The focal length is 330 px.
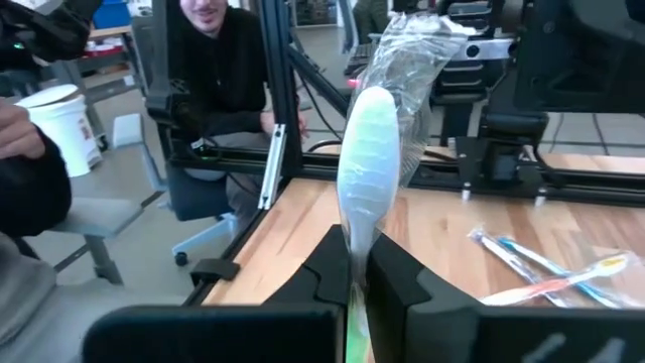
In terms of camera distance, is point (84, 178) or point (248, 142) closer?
point (248, 142)

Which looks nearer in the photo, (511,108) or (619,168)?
(511,108)

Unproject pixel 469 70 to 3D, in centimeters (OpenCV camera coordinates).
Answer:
(8.2, -6.3, 18.3)

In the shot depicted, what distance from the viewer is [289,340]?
3.6cm

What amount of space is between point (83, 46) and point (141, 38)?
0.98m

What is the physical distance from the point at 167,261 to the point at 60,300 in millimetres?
1068

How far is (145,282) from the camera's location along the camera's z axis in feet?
4.96

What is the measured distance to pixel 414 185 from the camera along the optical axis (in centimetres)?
56.3

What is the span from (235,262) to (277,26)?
349mm

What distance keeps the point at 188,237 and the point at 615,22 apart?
1883mm

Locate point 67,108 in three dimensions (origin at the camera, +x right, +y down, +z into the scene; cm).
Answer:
(-191.7, -55.5, 243.0)

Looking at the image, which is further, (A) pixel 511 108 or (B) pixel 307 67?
(B) pixel 307 67

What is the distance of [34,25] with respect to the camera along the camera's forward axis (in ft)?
1.36

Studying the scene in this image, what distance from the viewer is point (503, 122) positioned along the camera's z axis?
468mm

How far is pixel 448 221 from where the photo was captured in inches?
18.92

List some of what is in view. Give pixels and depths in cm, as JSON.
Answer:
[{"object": "person", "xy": [217, 61], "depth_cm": 99.0}, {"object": "green-and-white toothbrush", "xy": [368, 172], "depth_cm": 8.0}]

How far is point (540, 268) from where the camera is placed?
1.275ft

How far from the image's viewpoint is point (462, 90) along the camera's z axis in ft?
0.63
